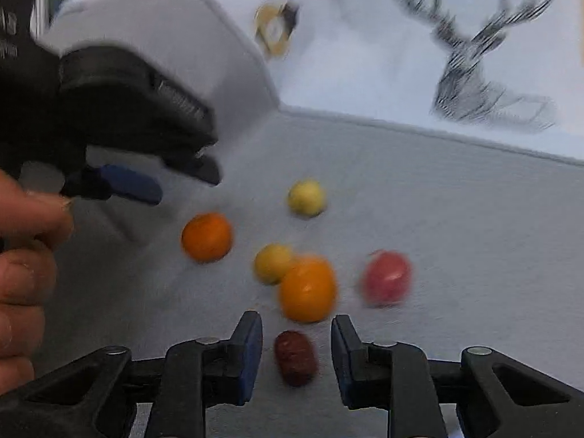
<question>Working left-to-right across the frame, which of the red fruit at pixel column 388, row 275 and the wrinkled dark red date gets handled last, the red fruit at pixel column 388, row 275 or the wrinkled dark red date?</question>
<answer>The red fruit</answer>
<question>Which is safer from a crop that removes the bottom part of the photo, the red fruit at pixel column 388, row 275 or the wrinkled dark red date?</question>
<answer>The red fruit</answer>
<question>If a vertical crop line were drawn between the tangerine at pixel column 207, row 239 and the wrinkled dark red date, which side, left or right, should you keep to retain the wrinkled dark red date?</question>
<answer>Right</answer>
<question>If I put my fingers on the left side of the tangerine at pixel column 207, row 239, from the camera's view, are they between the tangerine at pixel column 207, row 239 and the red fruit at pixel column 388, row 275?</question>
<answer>No</answer>
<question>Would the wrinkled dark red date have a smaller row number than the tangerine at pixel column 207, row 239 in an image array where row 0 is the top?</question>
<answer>No</answer>
